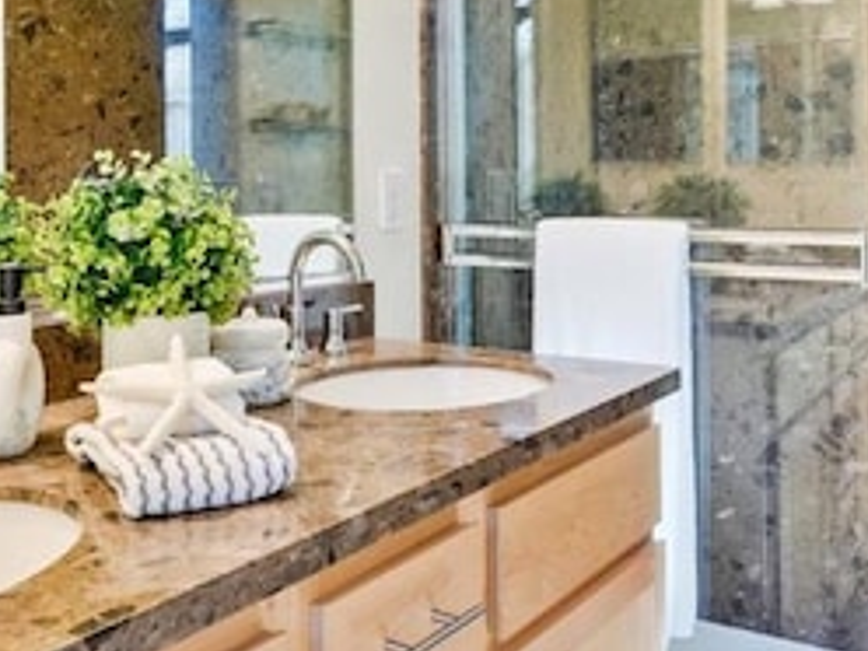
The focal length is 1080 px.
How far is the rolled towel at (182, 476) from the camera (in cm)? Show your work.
Opposite edges: (71, 457), (297, 454)
Real size ≈ 19.3 cm
Size in pixels = √((297 - 71)² + (457 - 454)²) = 226 px
Depth = focal length · real size / size in pixels = 1080 · 19.3 / 226 = 92.2 cm
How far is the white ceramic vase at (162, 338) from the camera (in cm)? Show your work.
Opposite edges: (100, 347), (210, 332)
Real size ≈ 13.0 cm
Size in pixels = √((210 - 100)² + (347 - 332)²) = 111 px
Depth = focal length · real size / size in pixels = 1080 · 13.0 / 111 = 126.5 cm
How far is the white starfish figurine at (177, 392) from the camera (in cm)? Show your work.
Opposite edges: (90, 387), (242, 387)
Real size ≈ 14.3 cm
Size in pixels = 242 - 90 = 152 px
Depth = focal length · real size / size in pixels = 1080 · 14.3 / 152 = 101.6 cm
